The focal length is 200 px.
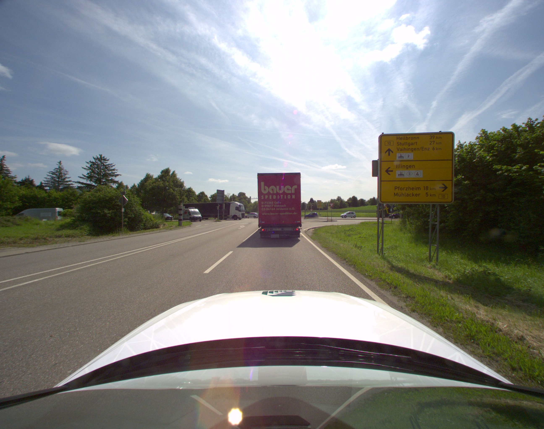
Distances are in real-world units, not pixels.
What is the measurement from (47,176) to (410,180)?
250 feet

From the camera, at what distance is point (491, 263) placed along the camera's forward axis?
646cm

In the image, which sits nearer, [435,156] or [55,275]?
[55,275]

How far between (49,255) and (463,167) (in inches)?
678

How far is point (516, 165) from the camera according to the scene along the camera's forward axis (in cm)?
665

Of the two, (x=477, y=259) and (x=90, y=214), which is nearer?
(x=477, y=259)

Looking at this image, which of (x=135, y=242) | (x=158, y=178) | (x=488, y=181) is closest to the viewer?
(x=488, y=181)

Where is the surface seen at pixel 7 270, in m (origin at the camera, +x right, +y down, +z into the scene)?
(-7.44, 1.57, 5.65)

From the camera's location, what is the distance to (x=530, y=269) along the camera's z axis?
5.60 metres

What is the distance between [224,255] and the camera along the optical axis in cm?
749

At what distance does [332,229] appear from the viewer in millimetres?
20704

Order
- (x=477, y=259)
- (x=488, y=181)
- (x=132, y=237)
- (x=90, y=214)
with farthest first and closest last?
1. (x=90, y=214)
2. (x=132, y=237)
3. (x=488, y=181)
4. (x=477, y=259)

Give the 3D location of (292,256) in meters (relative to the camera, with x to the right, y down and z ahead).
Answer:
(0.57, 1.51, 7.14)

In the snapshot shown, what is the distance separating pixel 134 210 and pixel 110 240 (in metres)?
10.8

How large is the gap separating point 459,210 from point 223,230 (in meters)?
16.5

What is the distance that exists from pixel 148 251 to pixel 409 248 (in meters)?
11.5

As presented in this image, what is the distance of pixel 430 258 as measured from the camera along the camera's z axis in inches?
301

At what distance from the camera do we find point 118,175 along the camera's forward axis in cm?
5812

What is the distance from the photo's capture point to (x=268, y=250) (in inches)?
333

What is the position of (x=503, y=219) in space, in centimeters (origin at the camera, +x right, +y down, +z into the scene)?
(807, 23, 721)

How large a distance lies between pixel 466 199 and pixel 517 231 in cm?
193

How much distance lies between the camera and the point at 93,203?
20.1 m

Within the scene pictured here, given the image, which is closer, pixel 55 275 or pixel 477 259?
pixel 55 275
